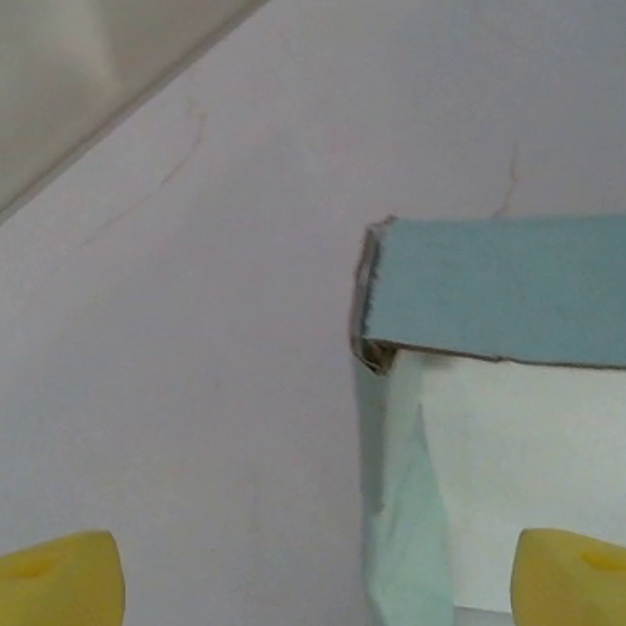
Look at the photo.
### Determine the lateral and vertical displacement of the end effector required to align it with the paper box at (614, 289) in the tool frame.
4.3 cm to the right, 3.3 cm up

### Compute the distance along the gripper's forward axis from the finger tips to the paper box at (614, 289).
2.0 cm

